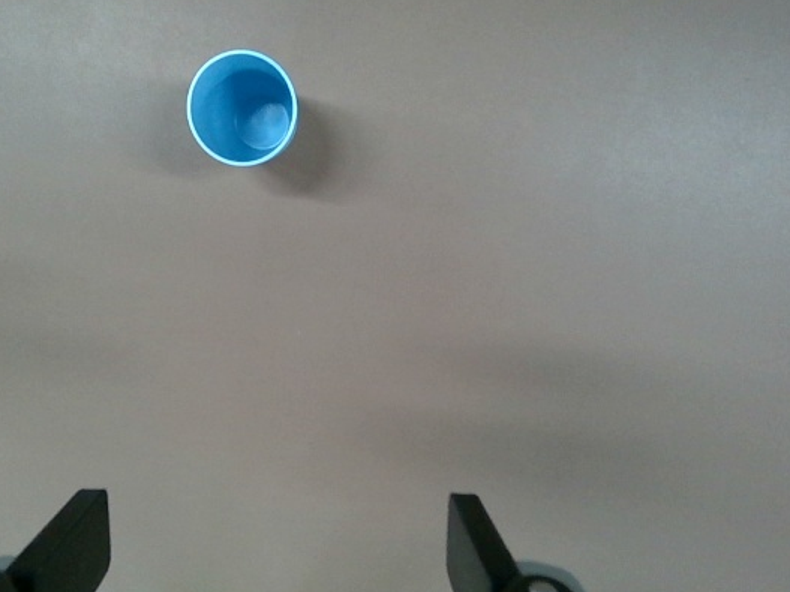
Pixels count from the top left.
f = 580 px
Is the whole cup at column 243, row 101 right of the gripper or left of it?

Left

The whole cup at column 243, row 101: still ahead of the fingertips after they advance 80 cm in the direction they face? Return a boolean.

False

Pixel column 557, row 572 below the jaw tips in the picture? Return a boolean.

True

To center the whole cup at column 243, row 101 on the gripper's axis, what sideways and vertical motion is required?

5.3 cm to the left and 18.7 cm up

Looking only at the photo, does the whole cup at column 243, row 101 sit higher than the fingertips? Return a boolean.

True

